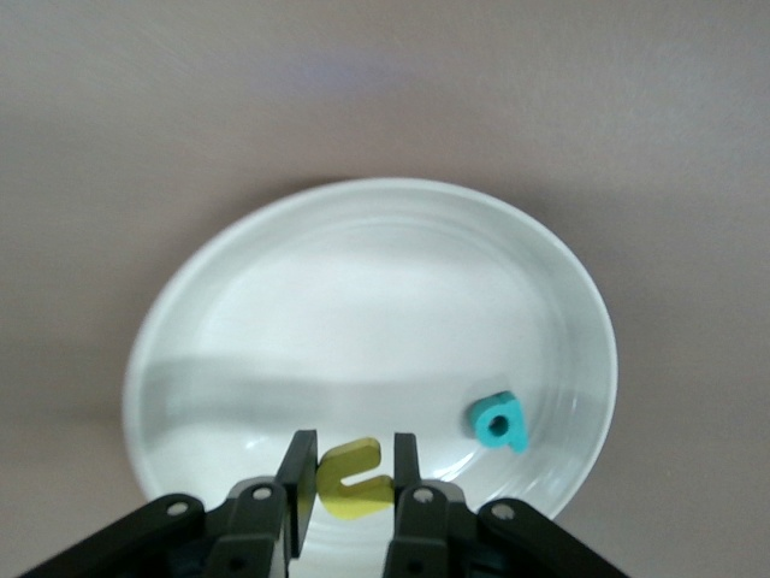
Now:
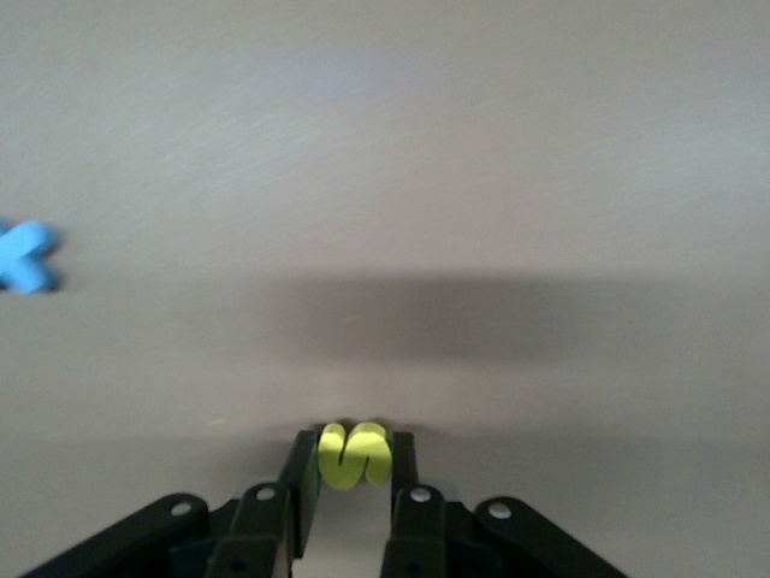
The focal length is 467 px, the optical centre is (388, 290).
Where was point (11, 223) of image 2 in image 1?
out of view
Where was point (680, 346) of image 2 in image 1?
out of view
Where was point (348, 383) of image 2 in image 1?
out of view
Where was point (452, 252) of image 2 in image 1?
out of view
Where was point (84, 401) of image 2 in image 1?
out of view
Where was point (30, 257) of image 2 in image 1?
out of view
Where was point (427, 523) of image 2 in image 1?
on the gripper
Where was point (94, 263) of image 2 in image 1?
out of view
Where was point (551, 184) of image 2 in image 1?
out of view
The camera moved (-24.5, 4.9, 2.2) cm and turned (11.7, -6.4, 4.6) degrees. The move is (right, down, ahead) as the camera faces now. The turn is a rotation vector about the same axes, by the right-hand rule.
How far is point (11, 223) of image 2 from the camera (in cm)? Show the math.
Match in image 1: out of view, so can't triangulate
Estimated depth ≈ 15.3 cm
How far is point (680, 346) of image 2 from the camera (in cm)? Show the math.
Match in image 1: out of view, so can't triangulate
Estimated depth ≈ 16.8 cm
